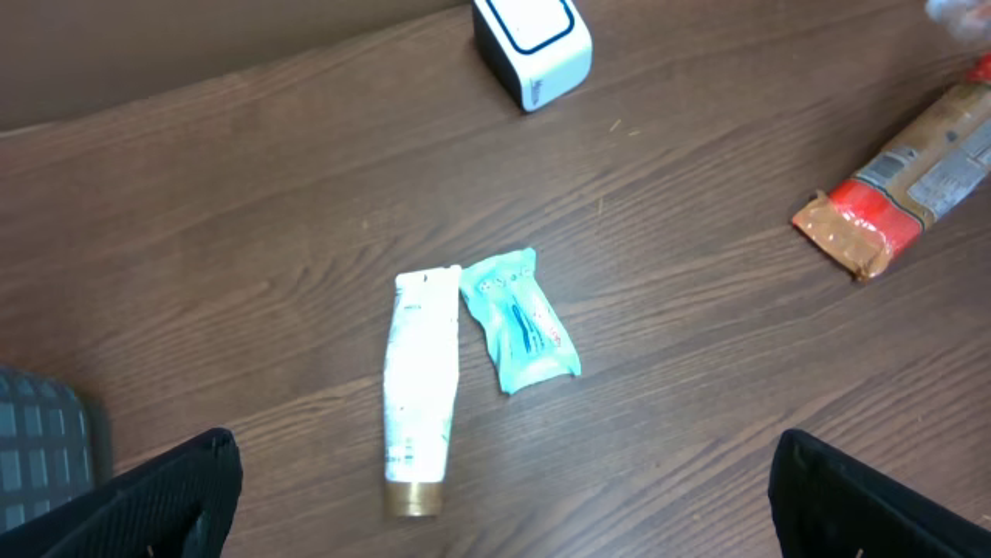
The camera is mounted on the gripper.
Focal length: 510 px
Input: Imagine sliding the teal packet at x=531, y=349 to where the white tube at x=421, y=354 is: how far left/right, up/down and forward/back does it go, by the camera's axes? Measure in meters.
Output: Left 0.098 m, down 0.003 m, back 0.007 m
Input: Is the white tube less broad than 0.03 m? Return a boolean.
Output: False
